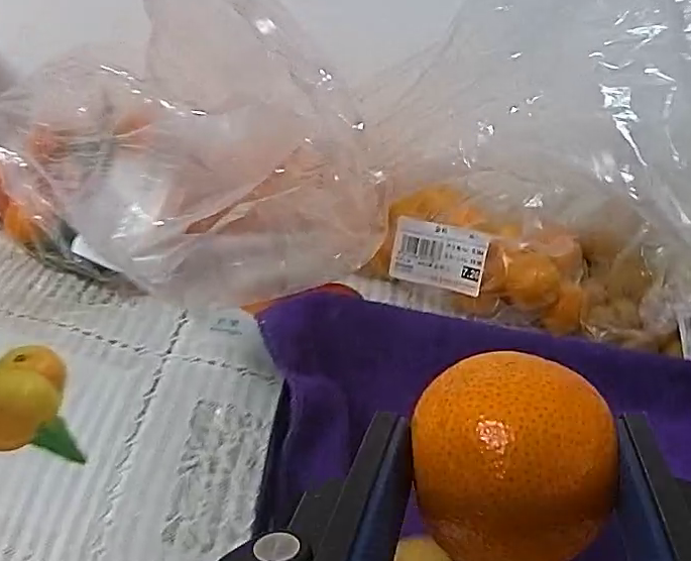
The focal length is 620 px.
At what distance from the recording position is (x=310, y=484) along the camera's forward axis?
231 mm

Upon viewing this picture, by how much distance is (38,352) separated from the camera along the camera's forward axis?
0.282 meters

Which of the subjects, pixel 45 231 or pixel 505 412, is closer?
pixel 505 412

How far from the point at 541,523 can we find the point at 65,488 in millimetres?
206

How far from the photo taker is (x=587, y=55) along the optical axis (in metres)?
0.194

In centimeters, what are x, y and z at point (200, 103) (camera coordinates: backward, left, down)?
(-25.8, 6.6, -7.5)

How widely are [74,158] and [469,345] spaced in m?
0.220

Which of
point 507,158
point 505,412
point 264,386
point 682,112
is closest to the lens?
point 505,412

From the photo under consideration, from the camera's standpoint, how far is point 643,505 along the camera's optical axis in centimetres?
8.1

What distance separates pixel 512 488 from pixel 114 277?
0.266 m

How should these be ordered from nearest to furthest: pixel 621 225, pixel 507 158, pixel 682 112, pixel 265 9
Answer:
1. pixel 682 112
2. pixel 507 158
3. pixel 265 9
4. pixel 621 225

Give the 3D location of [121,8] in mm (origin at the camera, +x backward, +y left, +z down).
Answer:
(-420, 181, -199)

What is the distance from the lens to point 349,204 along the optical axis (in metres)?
0.261

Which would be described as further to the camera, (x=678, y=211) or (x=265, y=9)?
(x=265, y=9)

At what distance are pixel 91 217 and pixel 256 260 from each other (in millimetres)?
96

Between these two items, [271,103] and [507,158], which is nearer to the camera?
[507,158]

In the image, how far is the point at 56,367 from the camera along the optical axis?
277 millimetres

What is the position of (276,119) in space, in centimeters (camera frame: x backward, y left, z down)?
(-24.9, 3.0, -6.5)

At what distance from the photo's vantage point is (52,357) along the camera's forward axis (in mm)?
281

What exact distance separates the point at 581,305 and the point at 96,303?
278 millimetres

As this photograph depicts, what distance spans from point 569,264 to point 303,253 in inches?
6.87

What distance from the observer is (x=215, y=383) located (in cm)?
28.8

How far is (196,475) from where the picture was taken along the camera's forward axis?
0.809 ft
